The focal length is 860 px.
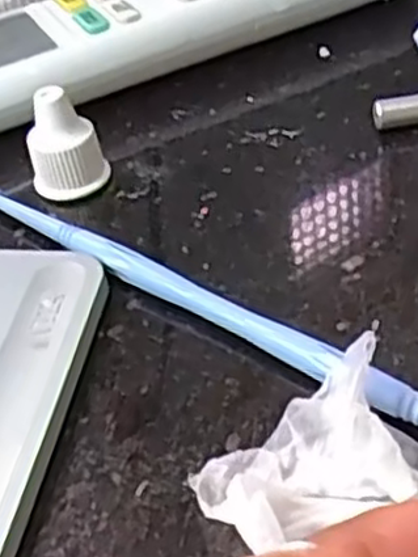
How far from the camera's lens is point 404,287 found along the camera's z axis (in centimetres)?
18.7

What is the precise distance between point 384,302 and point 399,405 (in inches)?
1.28

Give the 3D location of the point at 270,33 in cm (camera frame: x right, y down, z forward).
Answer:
(2.0, -7.8, 27.3)

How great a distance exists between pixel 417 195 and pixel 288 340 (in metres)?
0.061

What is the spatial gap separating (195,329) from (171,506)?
4.3 centimetres

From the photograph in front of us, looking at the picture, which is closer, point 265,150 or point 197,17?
point 265,150

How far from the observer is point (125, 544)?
0.489 feet

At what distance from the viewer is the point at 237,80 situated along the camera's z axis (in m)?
0.266

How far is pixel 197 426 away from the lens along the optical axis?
166 millimetres

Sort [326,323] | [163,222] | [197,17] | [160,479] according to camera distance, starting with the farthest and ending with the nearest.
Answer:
1. [197,17]
2. [163,222]
3. [326,323]
4. [160,479]

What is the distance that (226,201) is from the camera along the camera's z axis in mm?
220

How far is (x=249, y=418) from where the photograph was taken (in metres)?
0.166

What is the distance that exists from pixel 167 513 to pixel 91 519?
13mm

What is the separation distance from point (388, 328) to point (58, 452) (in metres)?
0.071

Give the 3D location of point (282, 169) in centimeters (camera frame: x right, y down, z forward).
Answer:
(1.9, -2.9, 22.6)

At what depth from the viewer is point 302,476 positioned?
0.496 feet

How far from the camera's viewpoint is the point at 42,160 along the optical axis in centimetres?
22.3

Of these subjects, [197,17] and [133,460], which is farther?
[197,17]

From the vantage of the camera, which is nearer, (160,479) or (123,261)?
(160,479)

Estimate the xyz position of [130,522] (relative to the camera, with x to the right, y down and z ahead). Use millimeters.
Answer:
(-14, 43, 152)

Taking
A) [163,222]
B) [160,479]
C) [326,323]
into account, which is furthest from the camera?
[163,222]

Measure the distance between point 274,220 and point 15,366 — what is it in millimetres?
72

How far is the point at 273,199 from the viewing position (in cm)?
21.7
